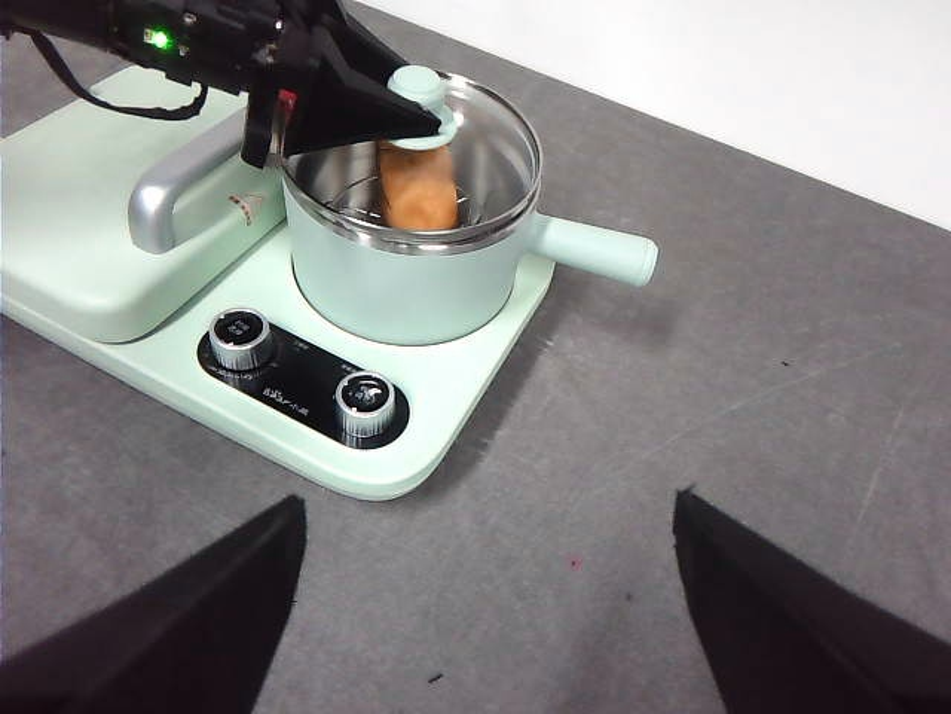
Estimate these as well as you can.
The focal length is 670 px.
> Which way and how far, horizontally and vertically, to line the fingers up with the orange-brown potato?
A. 4.2 cm to the right, then 2.5 cm down B. 4.2 cm to the right, then 2.5 cm up C. 4.2 cm to the left, then 2.5 cm up D. 4.2 cm to the left, then 2.5 cm down
C.
> Relative to the gripper's current aim, how far over and up or down is the grey handle near (159, 186)?
A. 18.5 cm to the left, then 2.3 cm down B. 18.5 cm to the right, then 2.3 cm down C. 18.5 cm to the left, then 2.3 cm up D. 18.5 cm to the right, then 2.3 cm up
C.
> Forward gap along the tool axis between gripper tips and the orange-brown potato?
A. 30.7 cm B. 15.1 cm
A.
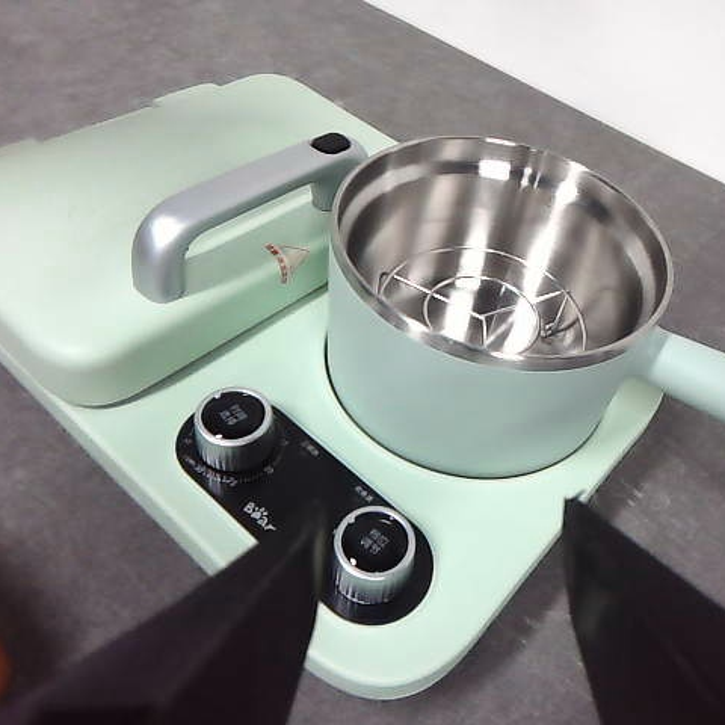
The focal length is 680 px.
> Which way and how far, horizontally and vertically, to line the fingers up with the grey handle near (317, 162)?
A. 6.4 cm to the left, then 4.0 cm up B. 6.4 cm to the right, then 4.0 cm down C. 6.4 cm to the left, then 4.0 cm down D. 6.4 cm to the right, then 4.0 cm up
A.
> Relative to the gripper's current aim, how far over and up or down is the lid near (49, 212)?
A. 19.9 cm to the right, then 1.7 cm up B. 19.9 cm to the left, then 1.7 cm up
B.
> Forward gap along the tool axis between gripper tips and the lid near (49, 212)?
A. 24.6 cm B. 45.3 cm C. 13.4 cm D. 83.2 cm
A.
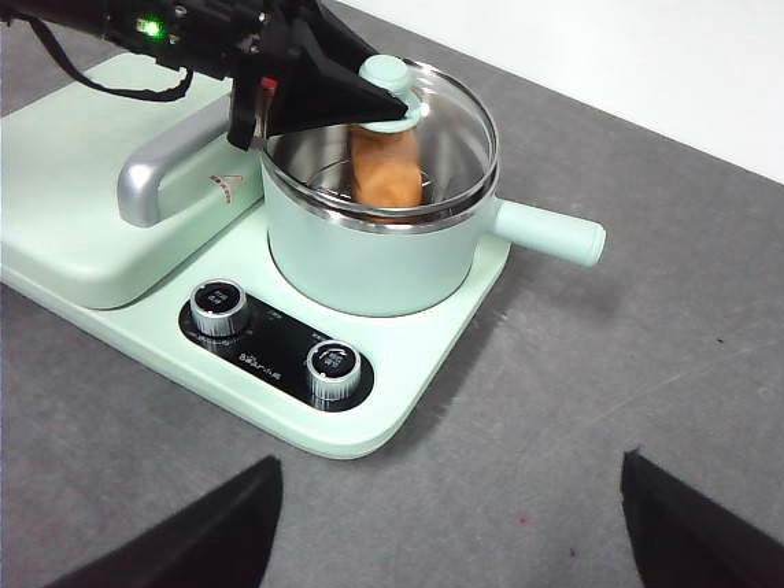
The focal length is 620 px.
> Which way and how far, horizontally and vertically, to line the fingers up with the lid near (448, 122)?
A. 0.1 cm to the left, then 4.9 cm up B. 0.1 cm to the left, then 4.9 cm down
A.
> Relative to the gripper's current aim, how far over and up or down is the grey handle near (147, 165)?
A. 18.4 cm to the left, then 2.7 cm up B. 18.4 cm to the right, then 2.7 cm down C. 18.4 cm to the right, then 2.7 cm up D. 18.4 cm to the left, then 2.7 cm down
A.
> Forward gap along the tool axis between gripper tips and the lid near (448, 122)?
A. 17.0 cm B. 35.0 cm
B.
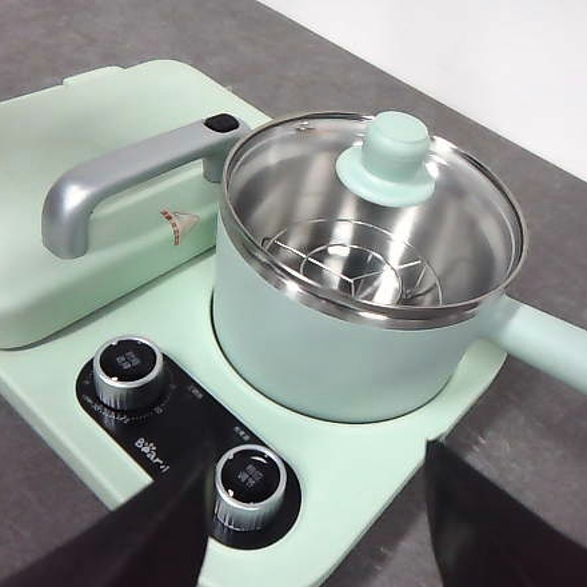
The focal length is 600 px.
> Which way and how far, horizontally and vertically, to line the fingers up with the grey handle near (104, 176)?
A. 10.9 cm to the left, then 2.8 cm up B. 10.9 cm to the left, then 2.8 cm down C. 10.9 cm to the right, then 2.8 cm up D. 10.9 cm to the right, then 2.8 cm down
A.
> Forward gap along the tool axis between gripper tips and the lid near (366, 216)?
A. 26.5 cm B. 57.6 cm
A.
